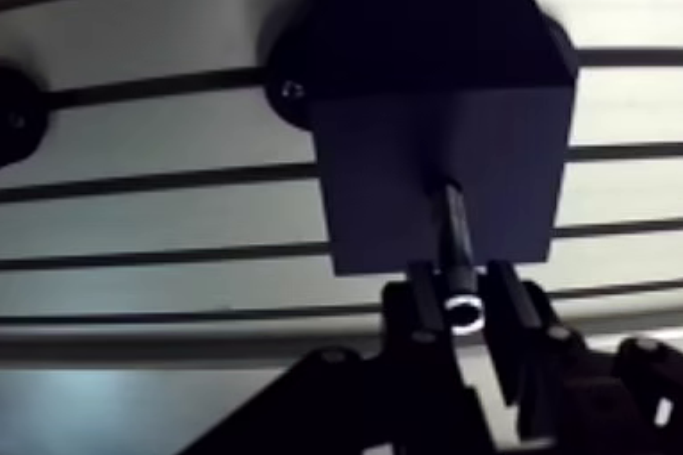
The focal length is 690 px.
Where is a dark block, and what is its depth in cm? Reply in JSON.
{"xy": [423, 63], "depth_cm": 19.0}
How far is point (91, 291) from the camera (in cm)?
35.7
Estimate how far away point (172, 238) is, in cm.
32.5
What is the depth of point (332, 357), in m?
0.130
